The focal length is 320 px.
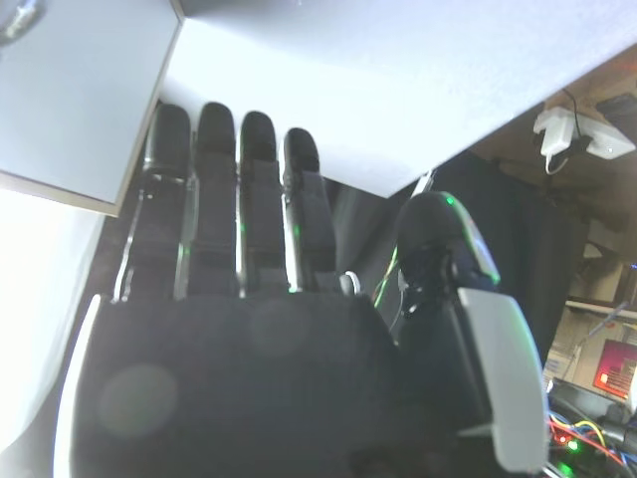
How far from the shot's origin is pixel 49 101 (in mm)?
237

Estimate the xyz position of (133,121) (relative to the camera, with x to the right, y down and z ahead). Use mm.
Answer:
(-211, -152, 348)

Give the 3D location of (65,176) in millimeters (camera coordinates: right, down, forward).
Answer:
(-234, -73, 279)

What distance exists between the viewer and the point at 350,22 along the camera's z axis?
328 mm

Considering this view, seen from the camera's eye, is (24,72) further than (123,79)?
No

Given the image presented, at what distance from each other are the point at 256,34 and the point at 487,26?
0.906 feet

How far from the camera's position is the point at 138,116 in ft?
1.16

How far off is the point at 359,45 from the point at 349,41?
0.48 inches

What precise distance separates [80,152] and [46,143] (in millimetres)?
39

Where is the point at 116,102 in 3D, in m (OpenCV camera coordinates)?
(-0.208, -0.158, 0.312)

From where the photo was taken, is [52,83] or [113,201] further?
[113,201]

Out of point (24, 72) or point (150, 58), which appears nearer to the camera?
point (24, 72)

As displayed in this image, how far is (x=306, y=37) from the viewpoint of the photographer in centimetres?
37.5

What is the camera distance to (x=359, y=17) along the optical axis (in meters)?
0.32

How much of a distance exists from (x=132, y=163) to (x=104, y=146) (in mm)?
54

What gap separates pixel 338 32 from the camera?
0.35 m

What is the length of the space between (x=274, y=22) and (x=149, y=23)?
0.455ft

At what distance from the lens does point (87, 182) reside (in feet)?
1.01

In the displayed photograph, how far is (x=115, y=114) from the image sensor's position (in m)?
0.32

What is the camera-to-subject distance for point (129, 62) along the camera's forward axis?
0.31 metres

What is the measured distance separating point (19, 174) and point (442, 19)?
388 millimetres
